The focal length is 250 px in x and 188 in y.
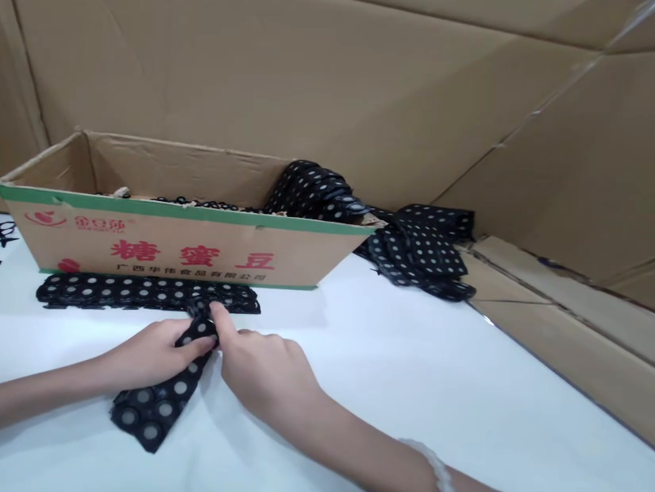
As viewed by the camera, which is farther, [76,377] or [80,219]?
[80,219]

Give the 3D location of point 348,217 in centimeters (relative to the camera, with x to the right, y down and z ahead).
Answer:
(2.4, -4.8, 37.3)

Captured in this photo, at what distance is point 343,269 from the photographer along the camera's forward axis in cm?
52.7

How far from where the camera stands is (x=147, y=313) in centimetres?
24.6

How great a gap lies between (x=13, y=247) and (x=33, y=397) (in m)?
0.297

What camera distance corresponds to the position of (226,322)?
22.9cm

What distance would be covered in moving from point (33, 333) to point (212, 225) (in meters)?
0.243

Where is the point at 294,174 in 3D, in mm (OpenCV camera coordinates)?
(-51, -166, 474)

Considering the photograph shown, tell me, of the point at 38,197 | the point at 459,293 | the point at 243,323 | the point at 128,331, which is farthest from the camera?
the point at 459,293

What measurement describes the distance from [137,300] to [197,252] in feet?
0.355

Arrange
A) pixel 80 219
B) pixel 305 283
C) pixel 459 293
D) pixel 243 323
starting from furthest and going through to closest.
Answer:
pixel 459 293 → pixel 305 283 → pixel 243 323 → pixel 80 219

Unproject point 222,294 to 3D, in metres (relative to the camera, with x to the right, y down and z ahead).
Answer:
(-0.125, 0.086, 0.316)

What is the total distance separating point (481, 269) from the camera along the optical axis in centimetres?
73.2

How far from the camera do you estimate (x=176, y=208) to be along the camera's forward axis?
212 millimetres

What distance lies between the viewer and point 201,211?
0.225m

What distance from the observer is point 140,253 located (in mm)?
239

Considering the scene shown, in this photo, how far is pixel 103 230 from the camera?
0.196 metres

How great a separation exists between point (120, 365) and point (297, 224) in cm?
23.8

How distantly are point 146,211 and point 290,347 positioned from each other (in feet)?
0.696

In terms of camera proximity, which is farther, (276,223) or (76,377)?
(276,223)

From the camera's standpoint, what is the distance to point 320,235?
1.032 ft

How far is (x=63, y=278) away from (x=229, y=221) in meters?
0.234
